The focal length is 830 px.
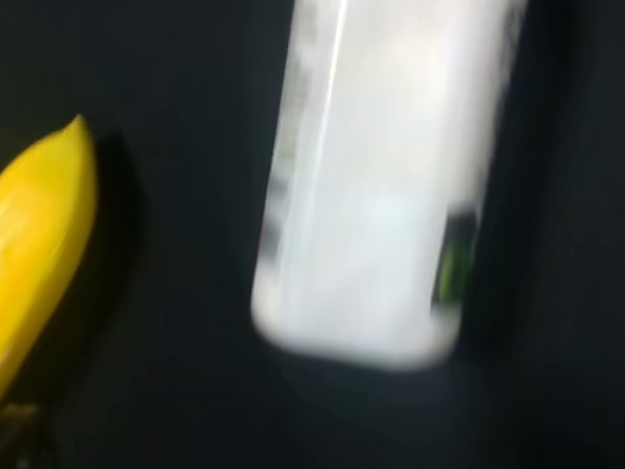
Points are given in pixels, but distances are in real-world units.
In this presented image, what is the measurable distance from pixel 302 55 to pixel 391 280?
60 millimetres

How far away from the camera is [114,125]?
0.246m

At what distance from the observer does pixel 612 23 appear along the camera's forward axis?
22.9cm

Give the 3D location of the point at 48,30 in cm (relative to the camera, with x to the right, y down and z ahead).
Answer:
(-7.6, -5.9, 24.3)

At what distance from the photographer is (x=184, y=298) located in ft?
0.824

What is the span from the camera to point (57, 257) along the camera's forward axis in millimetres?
228

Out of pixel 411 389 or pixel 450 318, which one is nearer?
pixel 450 318

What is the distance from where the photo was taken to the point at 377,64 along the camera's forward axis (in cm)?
19.7

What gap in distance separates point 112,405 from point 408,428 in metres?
0.090

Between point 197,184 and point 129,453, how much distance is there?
86mm

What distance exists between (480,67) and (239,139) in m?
0.077

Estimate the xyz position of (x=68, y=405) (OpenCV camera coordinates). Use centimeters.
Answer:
(-7.4, 5.2, 25.8)

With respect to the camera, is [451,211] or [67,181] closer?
[451,211]

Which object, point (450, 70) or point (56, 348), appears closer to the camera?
point (450, 70)

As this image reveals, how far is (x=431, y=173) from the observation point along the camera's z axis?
0.658 ft

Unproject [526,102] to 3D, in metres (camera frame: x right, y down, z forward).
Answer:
(0.061, -0.038, 0.234)

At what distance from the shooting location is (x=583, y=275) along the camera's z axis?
0.240 meters

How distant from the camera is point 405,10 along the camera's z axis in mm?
195

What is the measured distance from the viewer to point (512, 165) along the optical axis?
0.778 ft

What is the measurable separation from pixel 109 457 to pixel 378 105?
14.0 cm
